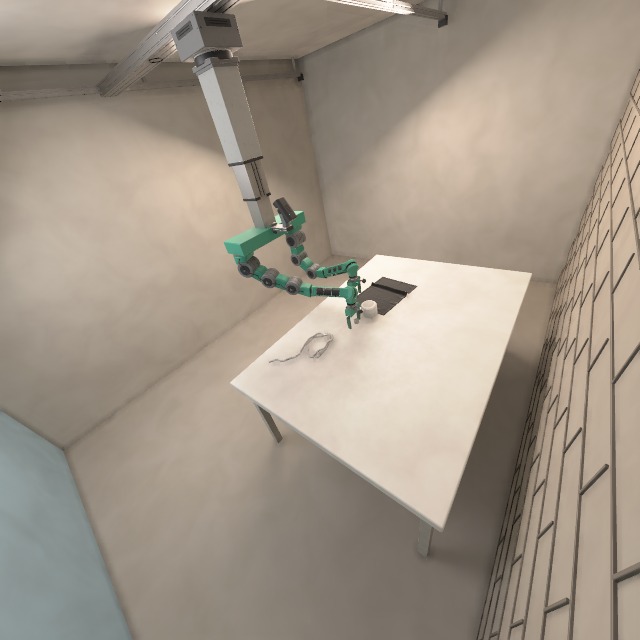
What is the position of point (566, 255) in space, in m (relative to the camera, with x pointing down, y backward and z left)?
(-0.673, -2.763, -2.570)

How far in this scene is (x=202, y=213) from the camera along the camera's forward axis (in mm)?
2868

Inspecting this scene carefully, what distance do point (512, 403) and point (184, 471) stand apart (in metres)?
2.55

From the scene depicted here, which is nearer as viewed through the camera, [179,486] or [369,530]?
[369,530]

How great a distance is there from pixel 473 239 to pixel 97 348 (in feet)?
13.74

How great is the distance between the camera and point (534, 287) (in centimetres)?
298.5

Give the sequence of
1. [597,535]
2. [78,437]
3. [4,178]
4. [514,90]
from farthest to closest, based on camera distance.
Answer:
[78,437]
[514,90]
[4,178]
[597,535]

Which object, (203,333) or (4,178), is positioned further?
(203,333)

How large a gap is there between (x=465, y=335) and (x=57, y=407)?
10.964 ft

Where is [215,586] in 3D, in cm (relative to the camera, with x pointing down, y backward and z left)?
(149.1, -148.2, 58.5)

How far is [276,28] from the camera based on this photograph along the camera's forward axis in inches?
85.32

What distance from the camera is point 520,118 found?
2407 mm

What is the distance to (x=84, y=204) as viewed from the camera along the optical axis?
2.14 meters

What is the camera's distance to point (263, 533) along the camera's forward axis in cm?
163.6

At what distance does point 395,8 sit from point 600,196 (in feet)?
6.05

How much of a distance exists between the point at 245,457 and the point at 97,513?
1.11m

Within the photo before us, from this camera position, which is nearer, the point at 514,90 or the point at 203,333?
the point at 514,90

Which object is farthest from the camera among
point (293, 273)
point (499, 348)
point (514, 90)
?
point (293, 273)

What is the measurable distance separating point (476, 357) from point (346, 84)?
3.44m

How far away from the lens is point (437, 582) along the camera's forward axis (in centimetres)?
133.0

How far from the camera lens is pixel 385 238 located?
3955mm

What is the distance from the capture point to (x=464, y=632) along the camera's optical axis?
3.910 feet

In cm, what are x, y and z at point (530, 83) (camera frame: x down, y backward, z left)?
(-201.3, -225.5, -179.1)
